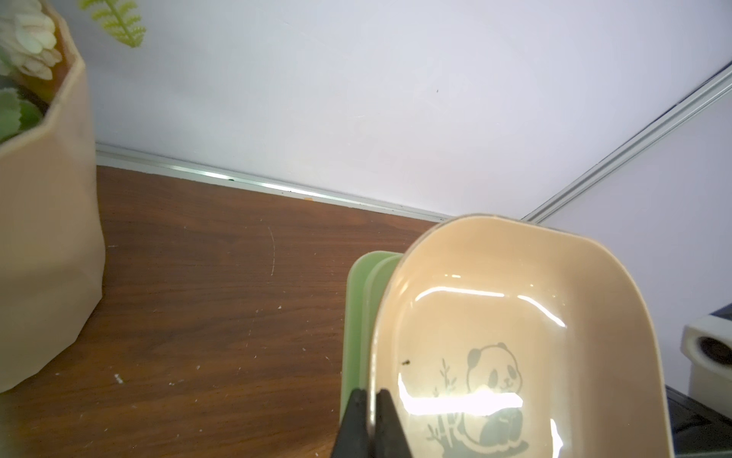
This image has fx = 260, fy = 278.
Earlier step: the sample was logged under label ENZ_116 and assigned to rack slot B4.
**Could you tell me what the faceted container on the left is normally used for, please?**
Holding plants or flowers

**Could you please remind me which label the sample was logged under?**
ENZ_116

**Need depth of the surface at (660, 296) from the camera. (Unit: cm) Format: JSON**
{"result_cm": 52.5}

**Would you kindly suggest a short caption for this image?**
A cream panda dish at a robot gripper above a wood-look tabletop.

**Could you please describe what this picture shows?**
A gripper is at a glossy cream dish with a panda design, with a light green object behind it and a faceted planter on a dark wood-look surface by pale walls.

**Estimate the camera's range to the surface at (573, 21). (Unit: cm) Format: JSON**
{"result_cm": 32.5}

